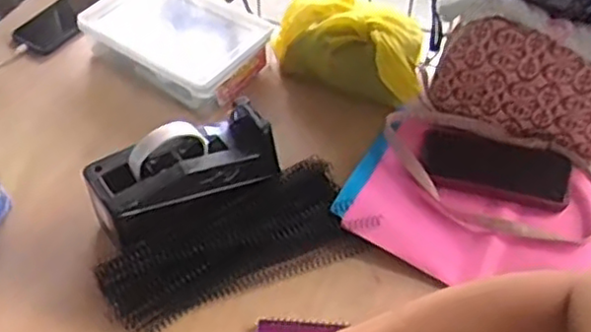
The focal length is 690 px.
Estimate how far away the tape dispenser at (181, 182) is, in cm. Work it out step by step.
Opposite edges: (95, 214), (271, 127)
True size ≈ 20.7 cm
Size in the image = √((271 − 95)² + (214 − 127)²) = 196 px
Depth = focal length × true size / size in the image = 690 × 20.7 / 196 = 72.9 cm
